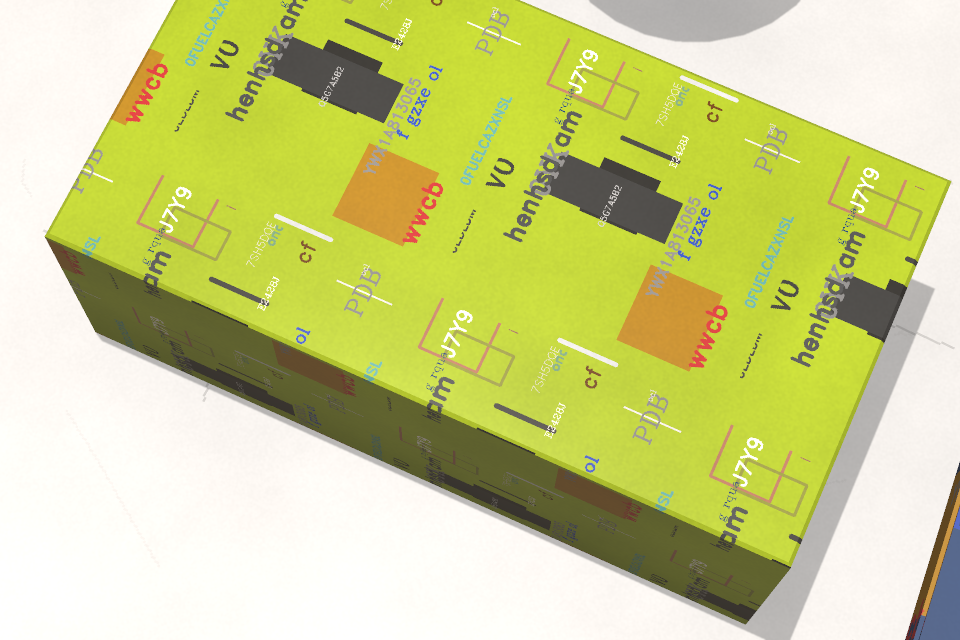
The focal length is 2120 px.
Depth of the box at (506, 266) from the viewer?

~0.419 metres

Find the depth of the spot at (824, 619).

~0.464 metres

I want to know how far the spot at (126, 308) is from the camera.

~0.446 metres

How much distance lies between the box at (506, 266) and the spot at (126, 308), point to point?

~0.084 metres

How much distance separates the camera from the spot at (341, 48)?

~0.433 metres

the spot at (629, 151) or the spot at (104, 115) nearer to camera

The spot at (629, 151)

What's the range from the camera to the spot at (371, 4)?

~0.436 metres

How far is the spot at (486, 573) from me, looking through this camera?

~0.466 metres

